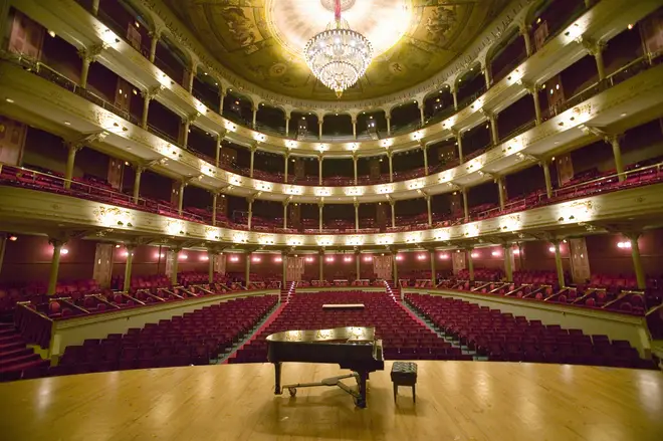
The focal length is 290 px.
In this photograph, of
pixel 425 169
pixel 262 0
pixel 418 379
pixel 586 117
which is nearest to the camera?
pixel 418 379

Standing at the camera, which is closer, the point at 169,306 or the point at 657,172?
the point at 657,172

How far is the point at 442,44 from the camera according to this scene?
17.1 m

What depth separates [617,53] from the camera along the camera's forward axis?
12.1 m

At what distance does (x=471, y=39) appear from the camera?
17000 mm

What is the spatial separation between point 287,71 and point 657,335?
21.0 metres

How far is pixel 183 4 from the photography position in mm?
14469

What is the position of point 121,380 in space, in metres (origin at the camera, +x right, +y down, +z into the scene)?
(-3.65, 2.77, 5.08)

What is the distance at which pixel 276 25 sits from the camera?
1537 centimetres

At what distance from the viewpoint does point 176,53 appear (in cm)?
1711

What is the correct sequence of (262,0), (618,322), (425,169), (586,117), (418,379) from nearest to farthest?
(418,379)
(618,322)
(586,117)
(262,0)
(425,169)

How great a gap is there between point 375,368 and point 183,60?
66.8 feet

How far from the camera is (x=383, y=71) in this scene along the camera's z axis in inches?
777

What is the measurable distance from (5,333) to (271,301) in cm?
893

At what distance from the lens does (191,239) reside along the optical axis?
1552cm

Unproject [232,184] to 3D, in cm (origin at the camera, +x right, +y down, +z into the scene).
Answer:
(-625, -228, 1852)

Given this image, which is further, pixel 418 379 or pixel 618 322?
pixel 618 322

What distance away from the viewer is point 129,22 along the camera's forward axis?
14750 mm

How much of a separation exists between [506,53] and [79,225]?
23102 millimetres

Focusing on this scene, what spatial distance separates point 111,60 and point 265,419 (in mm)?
15568

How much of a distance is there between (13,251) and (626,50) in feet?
83.2

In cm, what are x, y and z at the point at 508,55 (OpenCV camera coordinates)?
(1074, -998, 1775)

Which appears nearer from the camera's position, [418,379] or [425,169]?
[418,379]
